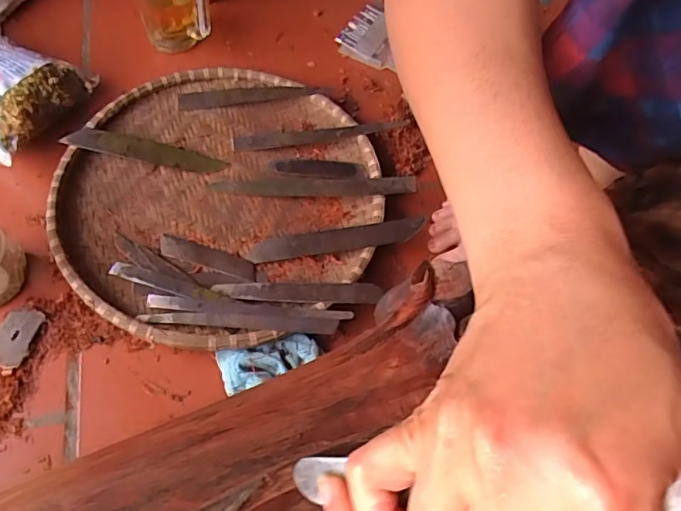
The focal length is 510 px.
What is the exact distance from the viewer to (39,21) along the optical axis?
64.2cm

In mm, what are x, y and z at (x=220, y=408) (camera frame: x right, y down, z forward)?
(-61, 76, 257)

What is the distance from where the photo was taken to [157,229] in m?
0.51

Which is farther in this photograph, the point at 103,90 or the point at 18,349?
the point at 103,90

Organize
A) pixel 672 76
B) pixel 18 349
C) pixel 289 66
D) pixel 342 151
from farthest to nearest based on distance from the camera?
pixel 289 66
pixel 342 151
pixel 18 349
pixel 672 76

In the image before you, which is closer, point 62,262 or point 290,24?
point 62,262

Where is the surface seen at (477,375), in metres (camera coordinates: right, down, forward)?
(0.040, 0.036, 0.165)

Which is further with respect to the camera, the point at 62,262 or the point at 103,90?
the point at 103,90

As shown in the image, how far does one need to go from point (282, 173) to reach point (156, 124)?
0.536ft

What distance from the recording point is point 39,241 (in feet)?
1.63

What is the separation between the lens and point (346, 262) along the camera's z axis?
0.51 m

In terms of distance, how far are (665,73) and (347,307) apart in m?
0.28

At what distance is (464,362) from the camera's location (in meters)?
0.18

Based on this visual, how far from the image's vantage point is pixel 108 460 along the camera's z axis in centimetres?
22.7

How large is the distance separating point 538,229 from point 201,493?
0.550ft

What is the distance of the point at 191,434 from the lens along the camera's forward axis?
0.24m

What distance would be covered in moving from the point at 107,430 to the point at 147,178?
26.0 cm

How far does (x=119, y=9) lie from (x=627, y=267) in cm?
73.9

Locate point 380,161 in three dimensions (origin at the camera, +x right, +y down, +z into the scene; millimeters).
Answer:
(42, -107, 578)

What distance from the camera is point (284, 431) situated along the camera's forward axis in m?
0.23

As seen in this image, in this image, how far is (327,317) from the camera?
46.0cm

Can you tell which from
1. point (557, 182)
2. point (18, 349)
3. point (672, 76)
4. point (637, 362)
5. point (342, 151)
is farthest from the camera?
point (342, 151)

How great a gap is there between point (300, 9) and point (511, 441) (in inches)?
26.51
